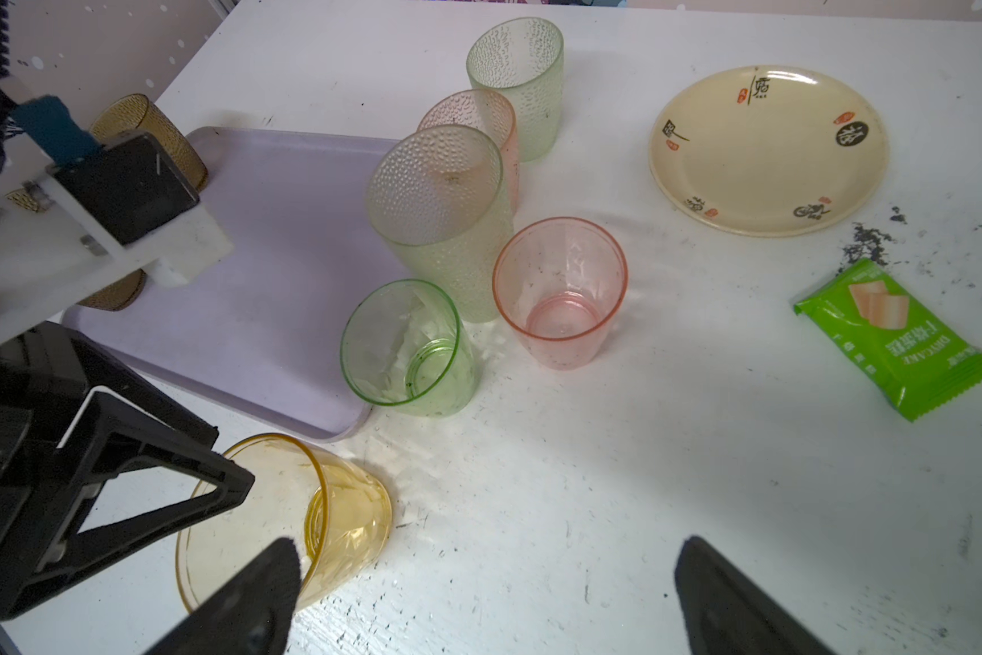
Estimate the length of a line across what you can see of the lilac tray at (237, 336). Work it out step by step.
Actual span ~ 27.6 cm
Edges: (203, 395), (311, 134)
Span in pixels = sqrt((311 - 203)**2 + (395 - 134)**2) = 282 px
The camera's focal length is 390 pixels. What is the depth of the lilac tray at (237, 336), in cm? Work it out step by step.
Distance from the camera = focal length * actual span / span in pixels = 390 * 27.6 / 282 = 38.2 cm
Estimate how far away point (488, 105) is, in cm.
28.0
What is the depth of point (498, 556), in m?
0.24
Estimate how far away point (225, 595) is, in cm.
7.4
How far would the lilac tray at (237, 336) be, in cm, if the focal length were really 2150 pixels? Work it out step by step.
Distance from the camera = focal length * actual span / span in pixels = 2150 * 27.6 / 282 = 210.4 cm
